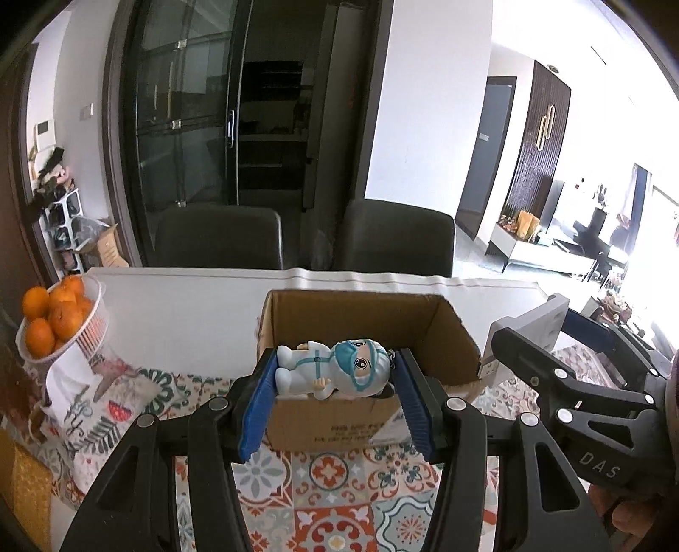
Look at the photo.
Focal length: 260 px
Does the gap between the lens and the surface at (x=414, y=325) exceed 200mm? Yes
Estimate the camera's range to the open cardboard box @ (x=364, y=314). Roughly 343mm.
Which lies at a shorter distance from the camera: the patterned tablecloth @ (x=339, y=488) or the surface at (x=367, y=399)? The surface at (x=367, y=399) is nearer the lens.
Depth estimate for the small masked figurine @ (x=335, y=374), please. That's 104mm.
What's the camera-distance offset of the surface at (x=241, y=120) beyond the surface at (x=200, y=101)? It's 1570mm deeper.
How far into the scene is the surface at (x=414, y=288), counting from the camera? The surface at (x=414, y=288) sits about 610mm away.
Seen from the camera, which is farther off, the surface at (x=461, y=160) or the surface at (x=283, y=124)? The surface at (x=283, y=124), by depth.
